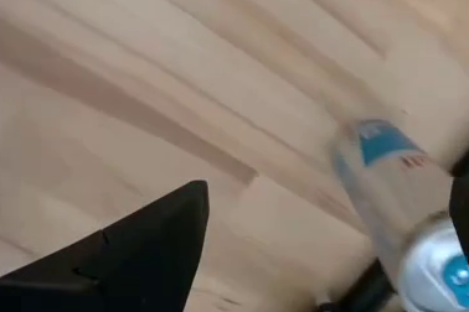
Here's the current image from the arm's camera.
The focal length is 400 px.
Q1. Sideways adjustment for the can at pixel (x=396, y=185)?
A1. Estimate: 38mm to the right.

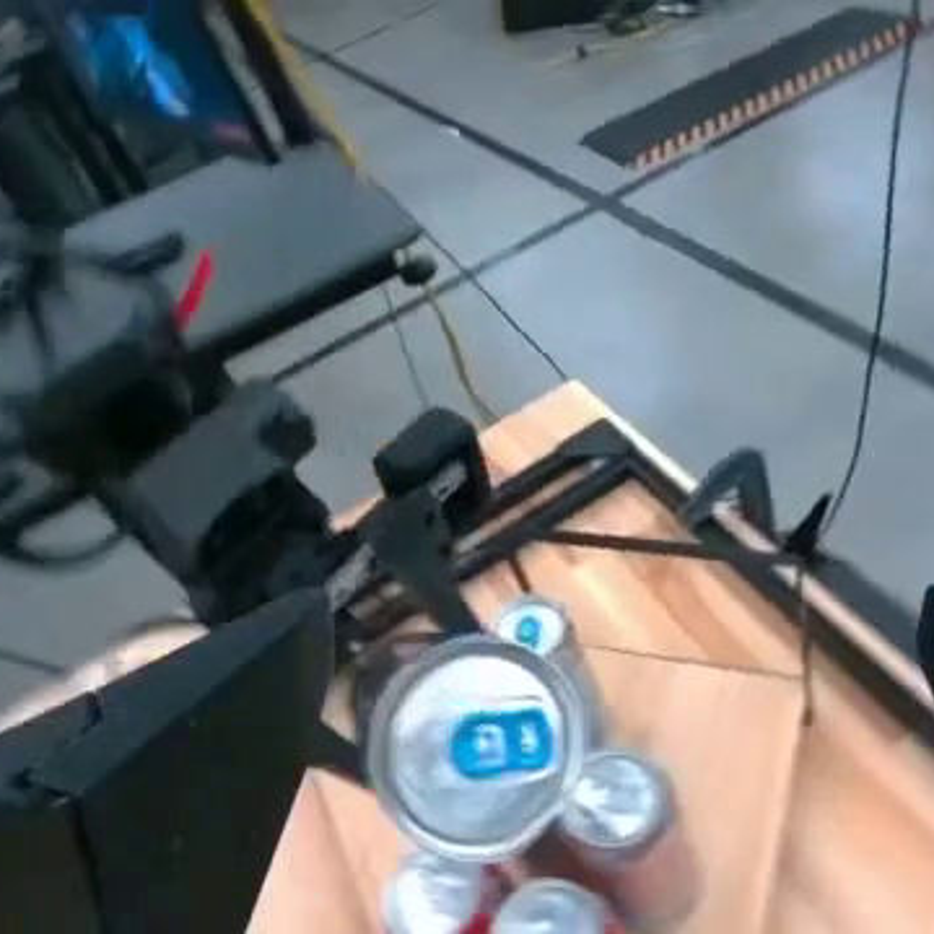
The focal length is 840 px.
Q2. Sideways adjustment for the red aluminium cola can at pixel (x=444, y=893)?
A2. Estimate: 68mm to the left.

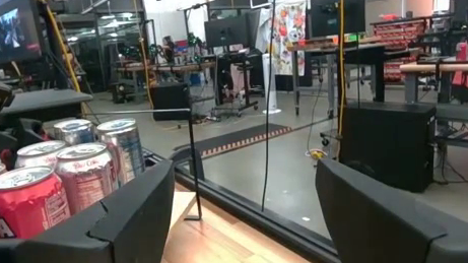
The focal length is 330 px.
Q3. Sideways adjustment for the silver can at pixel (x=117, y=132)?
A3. Estimate: 139mm to the left.

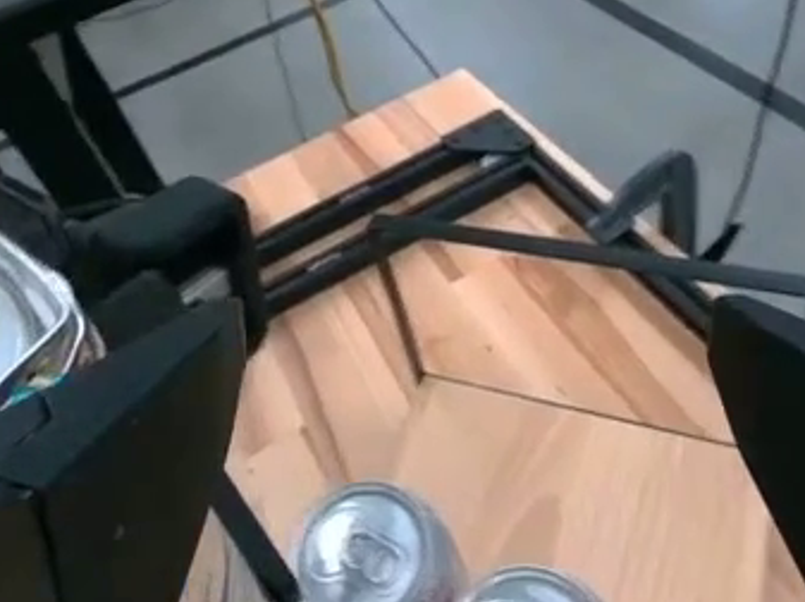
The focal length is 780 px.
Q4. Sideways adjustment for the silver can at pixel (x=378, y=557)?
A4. Estimate: 23mm to the left.

